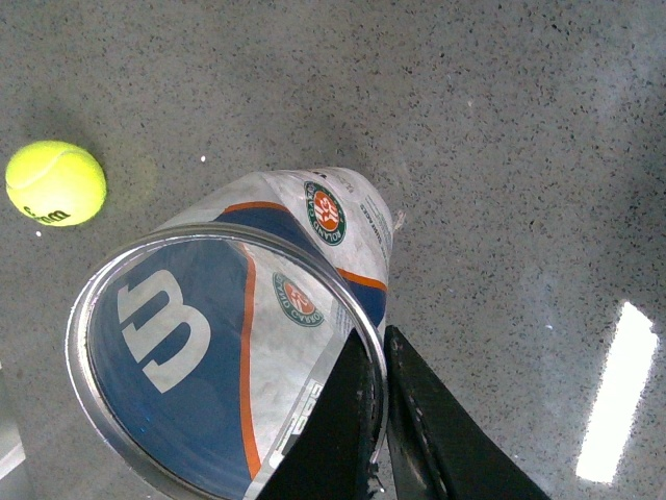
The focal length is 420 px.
The can at [224, 324] vs the spot at [408, 210], which is nearer the lens? can at [224, 324]
Does the spot at [338, 245] appear deeper in the image than the spot at [590, 472]? Reply YES or NO. NO
How far from the camera would you say the ball at [55, 184] is (cm)? 31.0
What's farther from the viewpoint: the spot at [289, 371] or the spot at [606, 249]? spot at [606, 249]
Say how far the ball at [55, 184] is from the can at [224, 324]. Report lengths in cm. 25.4
Say the depth of the spot at [519, 222]. Report lengths in cm. 28.0
Is the spot at [450, 282] nearer than 15 cm to the camera or not? Reply YES or NO. NO
